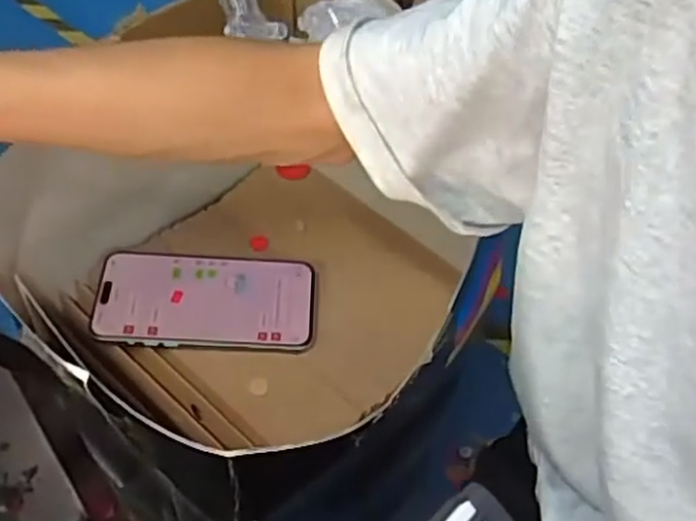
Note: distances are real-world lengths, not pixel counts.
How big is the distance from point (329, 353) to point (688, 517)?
24.9 centimetres

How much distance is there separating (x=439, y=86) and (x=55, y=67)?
0.195 m

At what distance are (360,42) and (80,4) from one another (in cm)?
184.3

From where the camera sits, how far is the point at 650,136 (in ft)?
0.876

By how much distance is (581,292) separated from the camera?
35.1 cm

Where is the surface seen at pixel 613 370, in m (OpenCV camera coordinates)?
(0.121, 0.050, 0.326)

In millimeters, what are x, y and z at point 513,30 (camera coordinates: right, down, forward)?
(66, -91, 285)

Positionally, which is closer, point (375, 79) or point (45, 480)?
point (375, 79)

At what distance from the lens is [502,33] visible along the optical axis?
287mm

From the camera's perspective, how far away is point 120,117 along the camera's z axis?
0.374 meters

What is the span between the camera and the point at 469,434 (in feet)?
3.894

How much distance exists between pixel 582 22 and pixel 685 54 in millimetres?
40

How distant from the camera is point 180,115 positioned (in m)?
0.380

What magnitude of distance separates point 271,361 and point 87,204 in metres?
0.180

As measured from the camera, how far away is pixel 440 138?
348 mm

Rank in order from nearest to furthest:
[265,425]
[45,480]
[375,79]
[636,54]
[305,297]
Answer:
[636,54] → [375,79] → [265,425] → [305,297] → [45,480]

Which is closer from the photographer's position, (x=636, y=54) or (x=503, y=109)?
(x=636, y=54)

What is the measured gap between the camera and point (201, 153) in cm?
39.7

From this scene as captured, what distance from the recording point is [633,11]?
9.97 inches

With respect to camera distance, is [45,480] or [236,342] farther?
[45,480]

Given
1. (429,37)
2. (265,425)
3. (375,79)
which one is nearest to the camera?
(429,37)

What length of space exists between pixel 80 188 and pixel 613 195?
14.71 inches

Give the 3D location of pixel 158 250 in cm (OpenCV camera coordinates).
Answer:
(-14.6, -0.8, 55.6)
